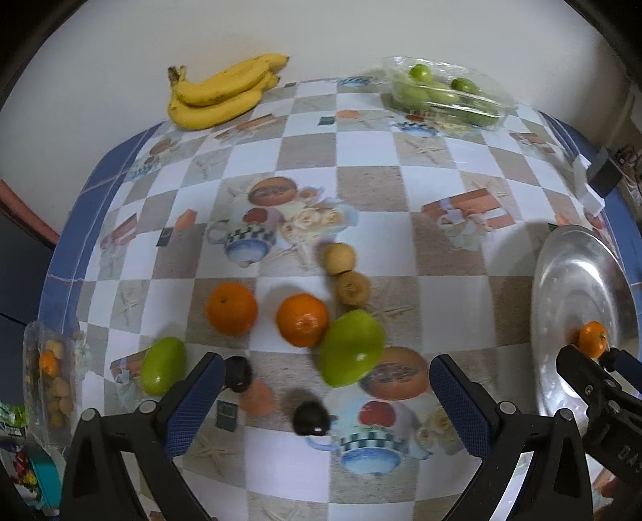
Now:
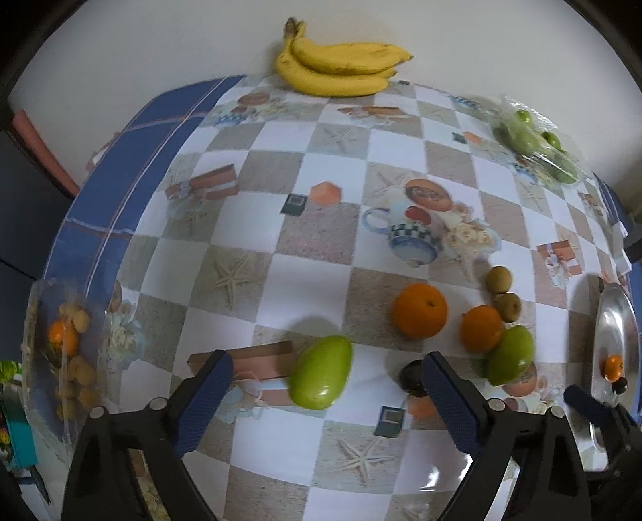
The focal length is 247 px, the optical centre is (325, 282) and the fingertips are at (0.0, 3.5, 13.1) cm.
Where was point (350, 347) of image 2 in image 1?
[183, 346]
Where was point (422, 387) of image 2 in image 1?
[237, 382]
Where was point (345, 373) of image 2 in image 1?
[175, 367]
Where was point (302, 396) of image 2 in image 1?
[144, 384]
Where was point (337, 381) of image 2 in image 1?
[163, 372]
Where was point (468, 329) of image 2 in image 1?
[280, 321]
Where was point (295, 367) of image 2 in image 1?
[144, 363]
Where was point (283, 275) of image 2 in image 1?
[154, 295]
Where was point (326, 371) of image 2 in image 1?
[154, 364]
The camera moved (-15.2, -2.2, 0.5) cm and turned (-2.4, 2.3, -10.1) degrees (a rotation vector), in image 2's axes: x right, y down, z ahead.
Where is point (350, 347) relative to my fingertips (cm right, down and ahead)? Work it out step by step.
In image 1: (183, 346)
Lens distortion: too large to triangulate
Depth ≈ 16.2 cm
Right of the camera = (x - centre x) × depth / focal length = (350 - 325) × 16.2 / 247 = 1.6 cm
Down from the camera = (y - centre y) × depth / focal length = (347 - 282) × 16.2 / 247 = 4.3 cm
From the fingertips = (right, down, depth) - fingertips = (1.6, 4.3, 16.2) - (0.0, 3.5, 13.1) = (1.6, 0.8, 3.1) cm
Between the fingers? no
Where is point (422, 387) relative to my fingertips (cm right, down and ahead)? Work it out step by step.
In image 1: (237, 382)
Lens distortion: too large to triangulate
Depth ≈ 15.3 cm
Right of the camera ≈ 6.8 cm
Down from the camera ≈ 7.4 cm
From the fingertips = (right, down, depth) - fingertips = (6.8, 7.4, 15.3) - (0.0, 3.5, 13.1) = (6.8, 3.9, 2.2) cm
Between the fingers? no
